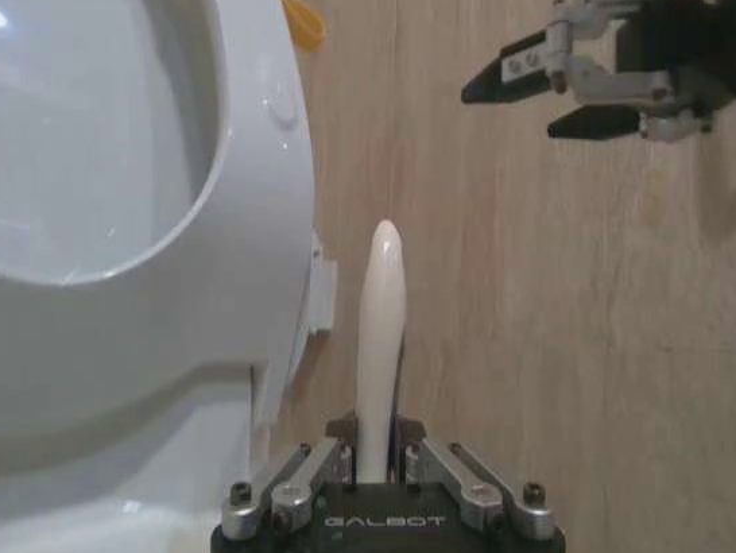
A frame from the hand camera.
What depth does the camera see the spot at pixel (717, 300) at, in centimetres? 44.8 centimetres.
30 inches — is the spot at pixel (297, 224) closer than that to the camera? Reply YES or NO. YES.
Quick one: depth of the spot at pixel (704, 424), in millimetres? 442 millimetres.
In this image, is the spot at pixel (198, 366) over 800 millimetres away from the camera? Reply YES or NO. NO.
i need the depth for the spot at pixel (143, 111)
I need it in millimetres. 345 millimetres.
